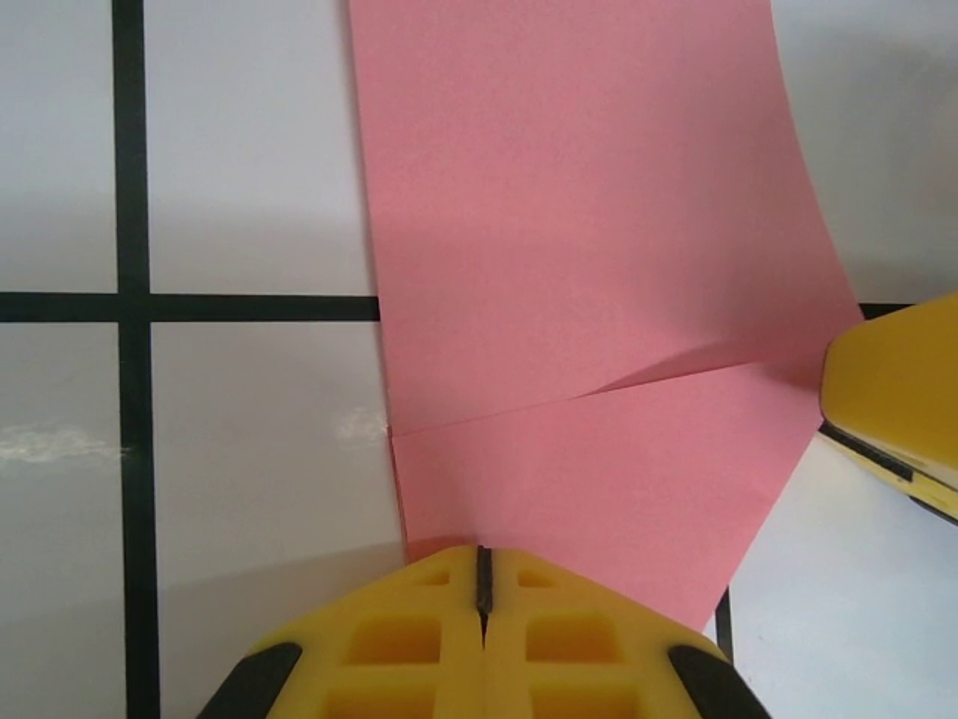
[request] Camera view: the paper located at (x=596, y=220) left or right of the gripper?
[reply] right
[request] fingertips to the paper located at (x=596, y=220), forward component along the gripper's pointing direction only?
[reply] approximately 4.2 centimeters
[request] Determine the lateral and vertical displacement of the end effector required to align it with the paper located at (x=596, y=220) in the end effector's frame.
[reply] 2.1 centimeters right; 4.7 centimeters up
